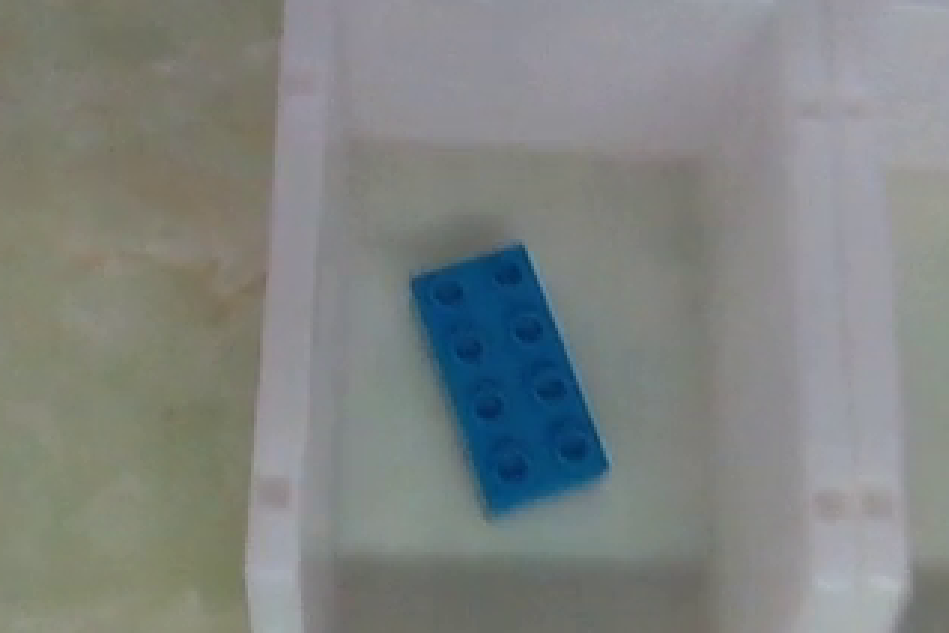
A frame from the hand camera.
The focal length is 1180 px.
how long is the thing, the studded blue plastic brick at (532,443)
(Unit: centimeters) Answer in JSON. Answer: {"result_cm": 6.4}
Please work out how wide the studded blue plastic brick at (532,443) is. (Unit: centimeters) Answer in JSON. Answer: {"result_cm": 3.2}
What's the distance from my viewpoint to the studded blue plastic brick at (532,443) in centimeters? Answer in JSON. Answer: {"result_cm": 29.2}
